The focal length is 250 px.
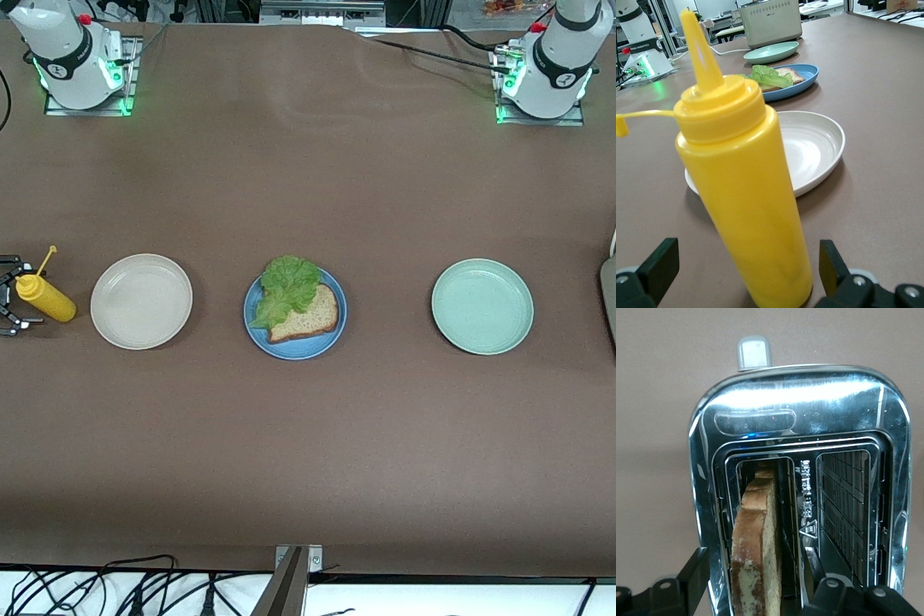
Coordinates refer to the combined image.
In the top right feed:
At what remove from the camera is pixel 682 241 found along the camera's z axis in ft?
0.795

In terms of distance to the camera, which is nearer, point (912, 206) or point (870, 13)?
point (912, 206)

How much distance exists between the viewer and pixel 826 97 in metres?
0.465

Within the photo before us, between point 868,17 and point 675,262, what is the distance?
53.59 inches

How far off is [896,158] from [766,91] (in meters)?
0.312

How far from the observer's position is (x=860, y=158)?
289 millimetres

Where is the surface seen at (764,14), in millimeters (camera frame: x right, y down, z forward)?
(-23, -582, 1031)

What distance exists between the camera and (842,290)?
0.099 m

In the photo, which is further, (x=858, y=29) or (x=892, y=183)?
(x=858, y=29)

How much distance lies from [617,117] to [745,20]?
1045 millimetres

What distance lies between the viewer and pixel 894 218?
0.690 ft

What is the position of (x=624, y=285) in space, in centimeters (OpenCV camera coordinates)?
(-6.1, 5.4, 10.1)

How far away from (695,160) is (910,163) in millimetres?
243

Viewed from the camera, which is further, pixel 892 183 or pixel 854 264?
pixel 892 183

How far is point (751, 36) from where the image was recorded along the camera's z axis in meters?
1.066

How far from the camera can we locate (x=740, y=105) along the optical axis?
0.091 meters

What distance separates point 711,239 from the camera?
23.6 cm
